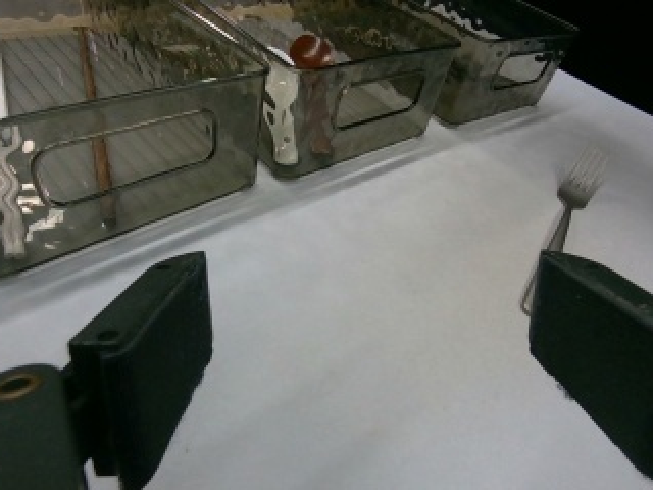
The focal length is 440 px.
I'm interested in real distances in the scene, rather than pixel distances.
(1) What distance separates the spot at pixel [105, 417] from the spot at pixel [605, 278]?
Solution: 88 millimetres
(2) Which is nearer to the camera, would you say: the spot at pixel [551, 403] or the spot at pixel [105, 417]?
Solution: the spot at pixel [105, 417]
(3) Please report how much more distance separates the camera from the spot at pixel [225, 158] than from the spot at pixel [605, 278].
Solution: 165 millimetres
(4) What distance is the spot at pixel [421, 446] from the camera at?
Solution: 184 millimetres
